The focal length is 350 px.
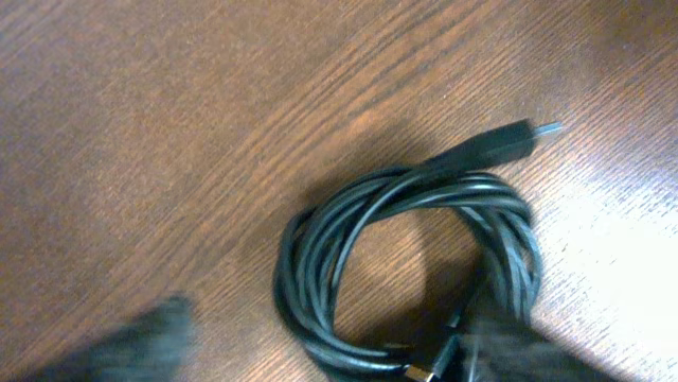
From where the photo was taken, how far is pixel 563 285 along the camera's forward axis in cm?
16.8

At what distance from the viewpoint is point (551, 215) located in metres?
0.170

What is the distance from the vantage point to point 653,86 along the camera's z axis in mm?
170

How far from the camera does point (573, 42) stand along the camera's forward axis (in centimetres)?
17.4

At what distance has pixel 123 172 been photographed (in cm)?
19.0

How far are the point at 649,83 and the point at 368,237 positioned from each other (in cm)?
16.0

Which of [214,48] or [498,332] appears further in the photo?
[214,48]

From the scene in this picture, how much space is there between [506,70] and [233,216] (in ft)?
0.530

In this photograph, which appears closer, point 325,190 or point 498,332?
point 498,332

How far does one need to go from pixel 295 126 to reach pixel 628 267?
0.181 m

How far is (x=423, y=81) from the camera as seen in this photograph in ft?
0.587

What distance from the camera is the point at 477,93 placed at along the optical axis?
0.176m

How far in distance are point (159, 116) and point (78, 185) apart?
0.060 meters

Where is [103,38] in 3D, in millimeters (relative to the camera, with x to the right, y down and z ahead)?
(-136, -88, 195)

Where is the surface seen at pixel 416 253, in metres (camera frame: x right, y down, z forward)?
(0.039, 0.031, 0.175)

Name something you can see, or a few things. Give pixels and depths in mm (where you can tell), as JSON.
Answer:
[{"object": "silver-tipped plug", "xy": [518, 138], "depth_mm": 141}, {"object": "cables", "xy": [408, 229]}]

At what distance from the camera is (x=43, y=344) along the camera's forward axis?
0.618ft
